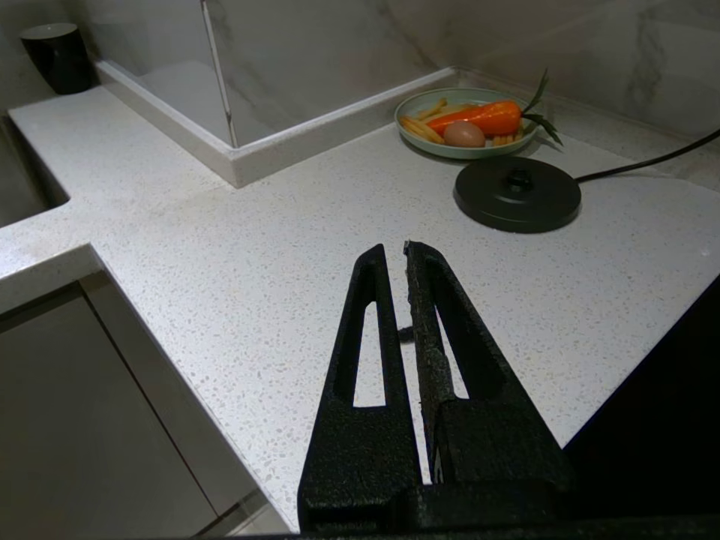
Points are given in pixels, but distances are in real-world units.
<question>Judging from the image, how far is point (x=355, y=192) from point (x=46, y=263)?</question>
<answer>Approx. 35.2 centimetres</answer>
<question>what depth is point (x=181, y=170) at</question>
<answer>Approx. 64.6 centimetres</answer>
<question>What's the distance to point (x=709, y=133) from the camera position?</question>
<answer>Approx. 53.2 centimetres</answer>
